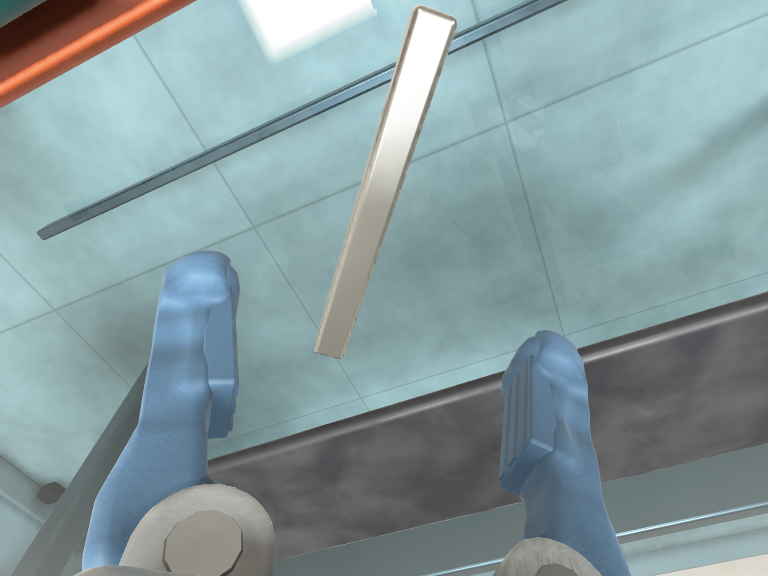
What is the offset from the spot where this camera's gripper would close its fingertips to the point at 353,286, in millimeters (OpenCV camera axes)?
(-15, -11, 117)

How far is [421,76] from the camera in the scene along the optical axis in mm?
186

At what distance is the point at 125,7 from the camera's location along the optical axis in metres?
0.187

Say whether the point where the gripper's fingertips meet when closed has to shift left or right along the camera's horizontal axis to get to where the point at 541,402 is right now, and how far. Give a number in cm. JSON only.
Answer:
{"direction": "right", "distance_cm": 3.6}

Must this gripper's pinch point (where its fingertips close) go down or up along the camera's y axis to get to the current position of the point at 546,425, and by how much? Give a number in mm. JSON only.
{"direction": "down", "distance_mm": 19}

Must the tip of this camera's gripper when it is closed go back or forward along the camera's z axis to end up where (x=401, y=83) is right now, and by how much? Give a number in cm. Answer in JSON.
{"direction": "forward", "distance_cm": 6.5}

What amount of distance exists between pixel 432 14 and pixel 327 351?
173 mm

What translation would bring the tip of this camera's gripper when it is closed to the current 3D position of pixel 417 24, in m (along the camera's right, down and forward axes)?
(0.014, -0.111, 0.054)

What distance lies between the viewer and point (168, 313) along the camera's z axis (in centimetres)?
9.3

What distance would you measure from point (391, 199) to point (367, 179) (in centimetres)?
1.4

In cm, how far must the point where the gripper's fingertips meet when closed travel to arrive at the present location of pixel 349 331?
13.5

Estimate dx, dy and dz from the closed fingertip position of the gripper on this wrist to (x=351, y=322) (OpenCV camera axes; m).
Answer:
(-0.017, 0.009, 0.130)

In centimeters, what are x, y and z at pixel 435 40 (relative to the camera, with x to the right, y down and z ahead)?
(2.0, -9.6, 18.0)

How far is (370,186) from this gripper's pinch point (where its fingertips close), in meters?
0.105

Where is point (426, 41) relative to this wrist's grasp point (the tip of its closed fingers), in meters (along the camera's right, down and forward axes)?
(0.018, -0.106, 0.057)

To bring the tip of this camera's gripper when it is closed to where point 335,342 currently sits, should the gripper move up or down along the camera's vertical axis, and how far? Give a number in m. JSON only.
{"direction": "down", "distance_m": 0.021}

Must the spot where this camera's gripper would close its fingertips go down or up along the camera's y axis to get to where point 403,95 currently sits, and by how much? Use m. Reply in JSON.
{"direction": "up", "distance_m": 0.089}

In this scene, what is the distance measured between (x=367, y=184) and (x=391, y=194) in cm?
1.2

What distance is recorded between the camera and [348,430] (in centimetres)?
30.7

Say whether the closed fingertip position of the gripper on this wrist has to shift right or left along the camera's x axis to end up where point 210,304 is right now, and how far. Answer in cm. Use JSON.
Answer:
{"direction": "left", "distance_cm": 3.5}
